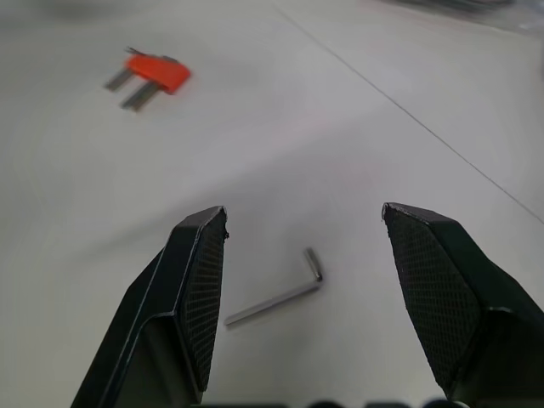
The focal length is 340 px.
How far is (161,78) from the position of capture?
271mm

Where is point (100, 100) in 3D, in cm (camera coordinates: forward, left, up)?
(25.6, 13.0, 8.0)

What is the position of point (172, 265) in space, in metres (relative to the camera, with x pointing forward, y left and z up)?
(0.068, 0.020, -0.013)

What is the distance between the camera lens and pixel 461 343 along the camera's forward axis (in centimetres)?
6.3

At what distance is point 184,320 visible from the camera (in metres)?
0.061

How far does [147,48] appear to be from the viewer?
0.979 ft

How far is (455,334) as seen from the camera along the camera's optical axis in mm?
65

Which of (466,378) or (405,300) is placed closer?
(466,378)

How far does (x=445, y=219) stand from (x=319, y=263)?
0.131 metres

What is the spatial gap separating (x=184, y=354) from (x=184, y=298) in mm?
11

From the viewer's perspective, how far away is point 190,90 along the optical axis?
0.283 m

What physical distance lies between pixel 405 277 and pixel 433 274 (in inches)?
0.67

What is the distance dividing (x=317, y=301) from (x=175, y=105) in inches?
7.40

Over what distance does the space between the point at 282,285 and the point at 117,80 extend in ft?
0.697

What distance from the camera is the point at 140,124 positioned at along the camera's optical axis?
0.252m

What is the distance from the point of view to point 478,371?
2.44 inches

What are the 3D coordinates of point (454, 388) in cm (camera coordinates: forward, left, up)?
(6.6, -3.7, -3.7)

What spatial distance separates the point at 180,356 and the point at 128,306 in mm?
14

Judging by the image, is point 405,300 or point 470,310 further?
point 405,300

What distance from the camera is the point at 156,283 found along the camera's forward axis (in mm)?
65
